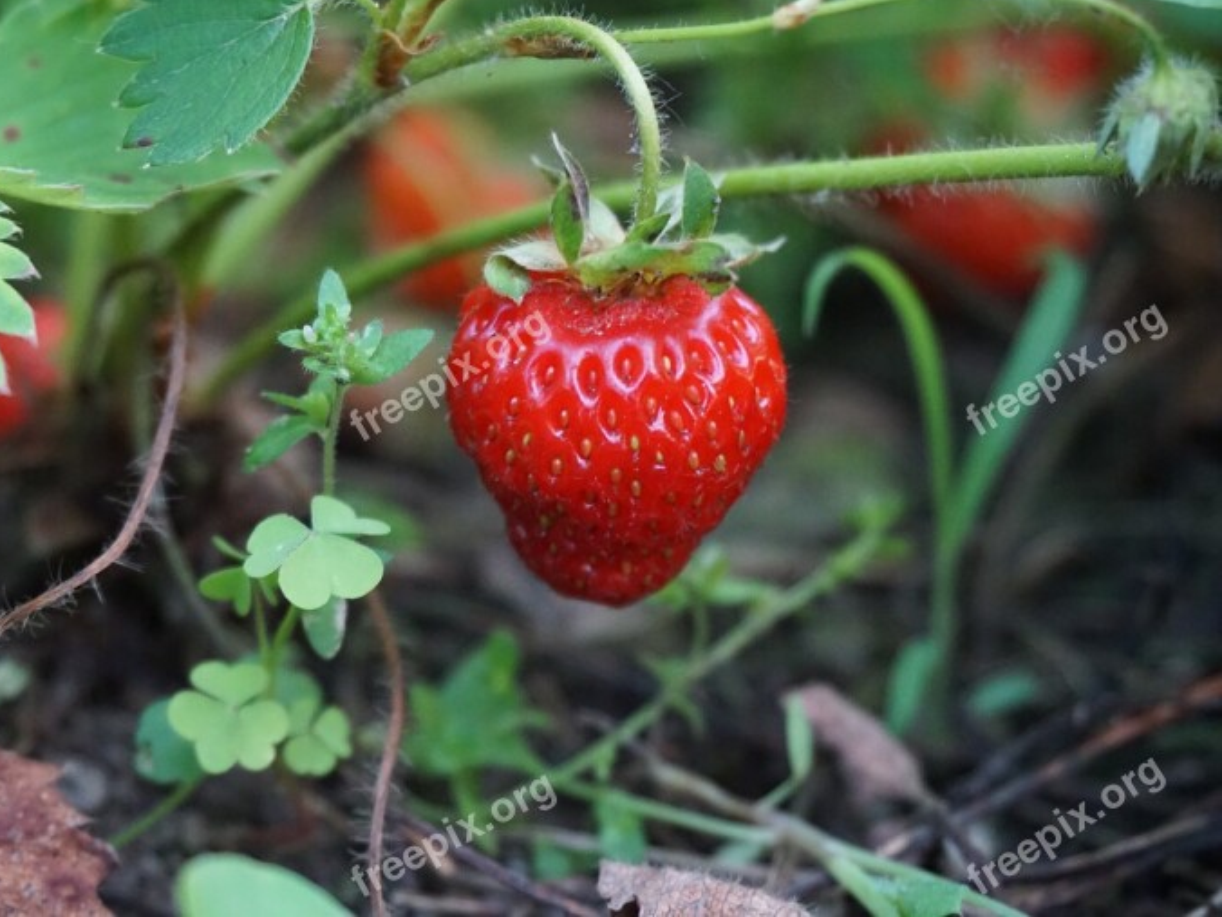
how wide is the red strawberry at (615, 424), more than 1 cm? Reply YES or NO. YES
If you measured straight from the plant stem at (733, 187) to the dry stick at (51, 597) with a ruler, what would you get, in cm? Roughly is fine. 6
